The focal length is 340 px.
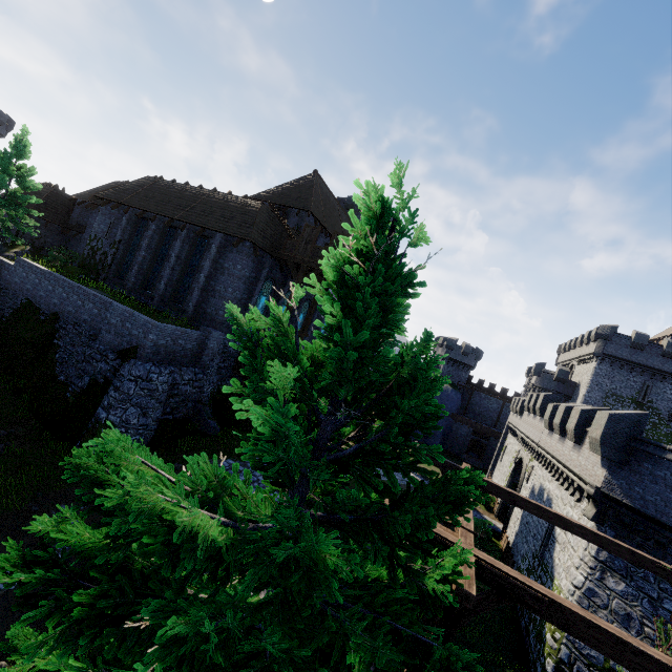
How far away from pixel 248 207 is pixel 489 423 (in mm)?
53170

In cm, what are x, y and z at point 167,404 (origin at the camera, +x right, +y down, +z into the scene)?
(-843, 344, 1681)

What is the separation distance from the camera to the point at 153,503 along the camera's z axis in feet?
6.17

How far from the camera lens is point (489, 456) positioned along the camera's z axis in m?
50.6

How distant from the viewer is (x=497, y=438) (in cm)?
5062

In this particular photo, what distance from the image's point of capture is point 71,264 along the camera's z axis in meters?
28.1

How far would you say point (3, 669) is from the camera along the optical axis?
3674 millimetres

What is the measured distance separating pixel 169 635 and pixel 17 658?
4.61 metres

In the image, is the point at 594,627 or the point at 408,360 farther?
the point at 594,627

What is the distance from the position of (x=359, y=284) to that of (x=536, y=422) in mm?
30955

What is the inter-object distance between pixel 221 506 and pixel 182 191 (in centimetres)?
2732

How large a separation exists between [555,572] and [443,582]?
57.1 ft

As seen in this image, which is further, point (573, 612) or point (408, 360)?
point (573, 612)

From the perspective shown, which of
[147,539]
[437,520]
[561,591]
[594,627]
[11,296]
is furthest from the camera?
[11,296]

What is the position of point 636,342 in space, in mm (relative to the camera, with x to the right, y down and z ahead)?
(35085, 796, 39188)

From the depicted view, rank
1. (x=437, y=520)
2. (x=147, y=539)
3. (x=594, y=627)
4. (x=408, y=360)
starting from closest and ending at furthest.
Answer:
(x=147, y=539), (x=437, y=520), (x=408, y=360), (x=594, y=627)

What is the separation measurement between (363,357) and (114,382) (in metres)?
16.3

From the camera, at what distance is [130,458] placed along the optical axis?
213 cm

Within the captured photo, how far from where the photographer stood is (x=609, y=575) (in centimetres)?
1287

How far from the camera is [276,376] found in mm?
2262

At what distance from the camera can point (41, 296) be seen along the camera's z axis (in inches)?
773

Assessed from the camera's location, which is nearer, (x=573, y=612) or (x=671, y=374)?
(x=573, y=612)

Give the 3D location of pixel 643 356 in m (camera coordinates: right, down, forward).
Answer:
(35.82, 2.39, 39.19)
